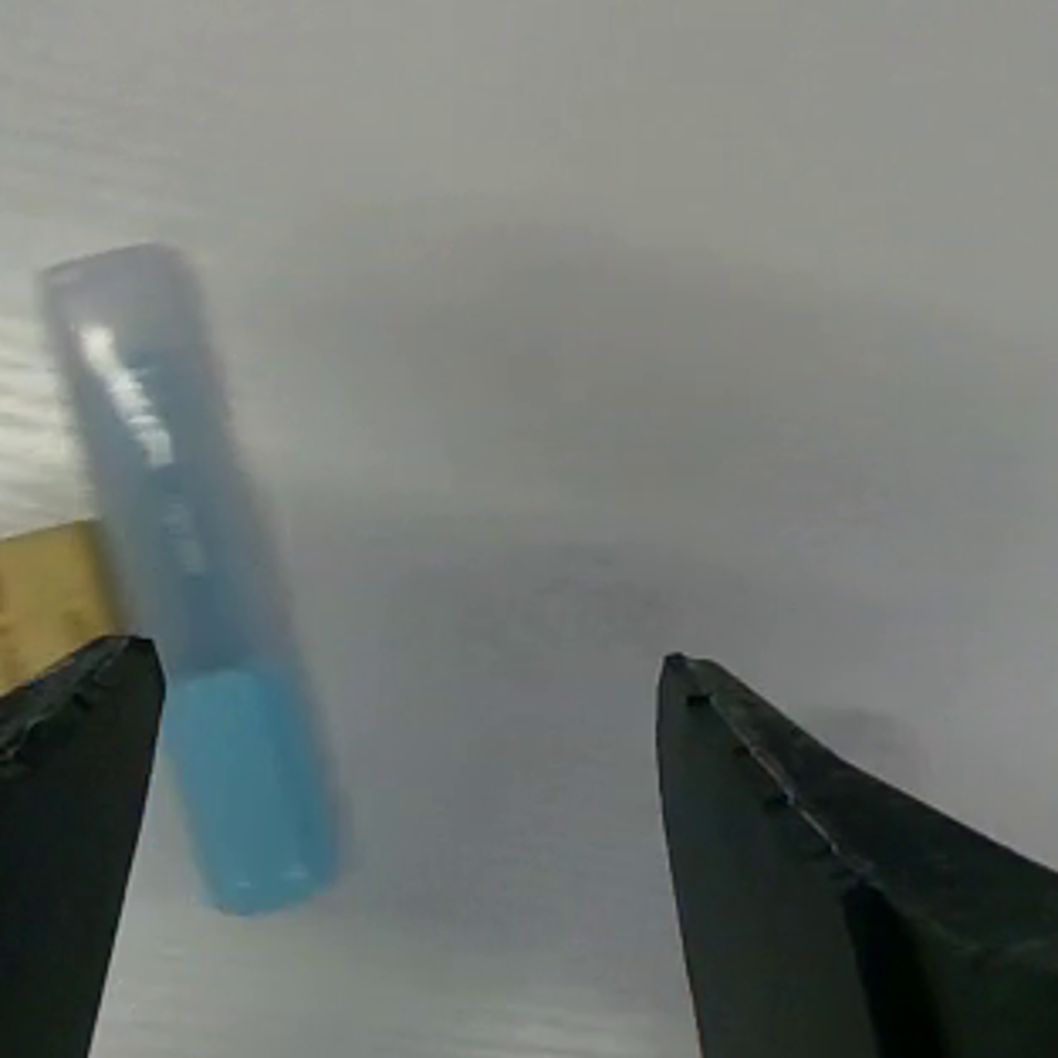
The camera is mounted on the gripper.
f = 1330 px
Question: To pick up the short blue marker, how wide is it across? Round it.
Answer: 3 centimeters

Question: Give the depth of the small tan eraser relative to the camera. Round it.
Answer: 22 centimeters

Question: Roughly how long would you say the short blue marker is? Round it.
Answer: 12 centimeters

